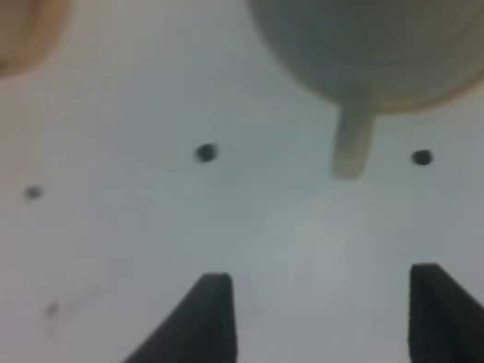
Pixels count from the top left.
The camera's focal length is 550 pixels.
Seen from the wrist camera, the teapot at x=388, y=5 sits off the gripper axis vertically, at 46 mm up.
To grasp the teapot at x=388, y=5, the jaws have to slide right.
